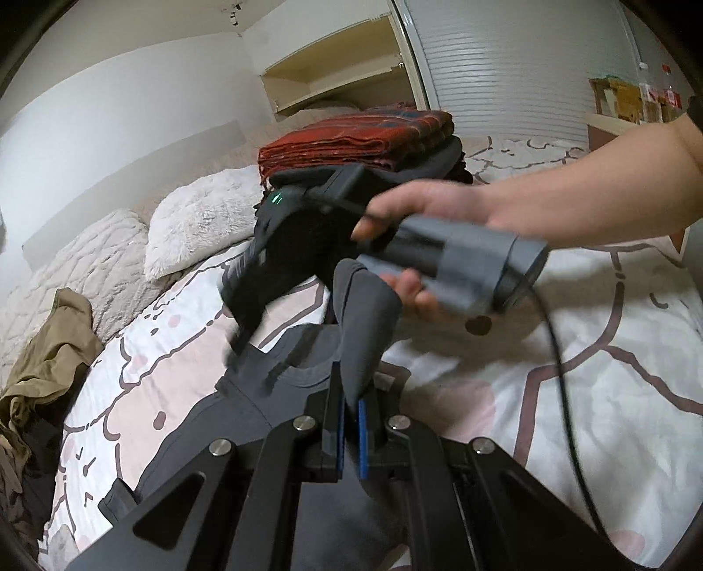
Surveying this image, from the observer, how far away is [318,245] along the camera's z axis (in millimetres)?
168

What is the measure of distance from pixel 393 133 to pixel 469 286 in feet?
0.746

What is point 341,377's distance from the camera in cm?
10.3

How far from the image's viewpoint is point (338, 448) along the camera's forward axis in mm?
70

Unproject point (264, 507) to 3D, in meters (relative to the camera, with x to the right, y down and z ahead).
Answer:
(-0.018, 0.045, 0.043)

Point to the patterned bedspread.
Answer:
(593,374)

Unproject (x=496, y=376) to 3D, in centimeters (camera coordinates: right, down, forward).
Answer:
(10.9, 5.6, 17.1)

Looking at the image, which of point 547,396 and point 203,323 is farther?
point 203,323

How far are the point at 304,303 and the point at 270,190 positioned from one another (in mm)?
196

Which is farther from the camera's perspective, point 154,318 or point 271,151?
point 154,318

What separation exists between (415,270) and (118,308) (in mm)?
658

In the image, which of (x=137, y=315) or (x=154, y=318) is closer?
(x=154, y=318)

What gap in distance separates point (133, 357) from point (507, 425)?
0.516 meters

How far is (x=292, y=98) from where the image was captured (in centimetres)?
123.6

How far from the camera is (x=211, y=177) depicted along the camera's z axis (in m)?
0.614

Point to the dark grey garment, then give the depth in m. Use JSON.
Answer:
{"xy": [263, 402], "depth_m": 0.186}

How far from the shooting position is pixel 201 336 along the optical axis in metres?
0.337

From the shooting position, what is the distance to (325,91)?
1.003 metres

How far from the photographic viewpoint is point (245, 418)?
186 millimetres
